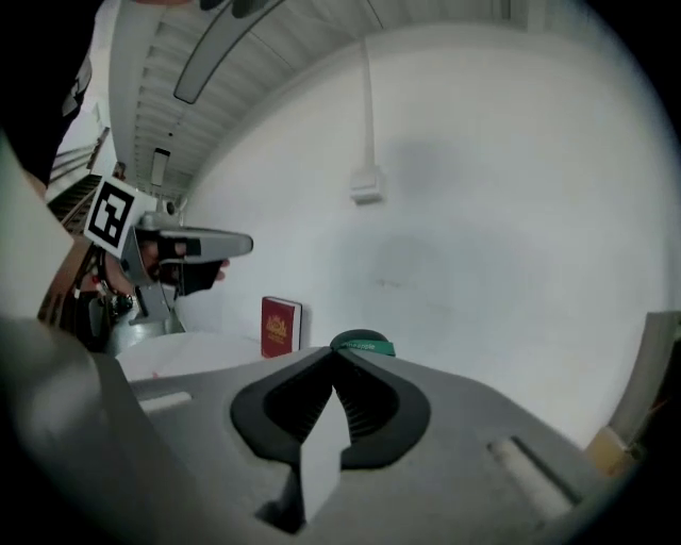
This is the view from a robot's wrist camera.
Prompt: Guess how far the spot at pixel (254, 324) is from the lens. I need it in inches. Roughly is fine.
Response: Approx. 26 in.

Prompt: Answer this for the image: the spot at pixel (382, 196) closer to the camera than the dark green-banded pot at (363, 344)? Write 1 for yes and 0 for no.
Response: 0

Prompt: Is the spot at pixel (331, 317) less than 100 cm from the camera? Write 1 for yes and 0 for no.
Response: 1

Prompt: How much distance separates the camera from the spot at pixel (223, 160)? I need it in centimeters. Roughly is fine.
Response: Approx. 105 cm.

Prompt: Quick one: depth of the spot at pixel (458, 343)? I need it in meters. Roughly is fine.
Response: Approx. 0.30 m.

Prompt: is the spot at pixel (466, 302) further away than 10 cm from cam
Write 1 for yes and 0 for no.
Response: 1

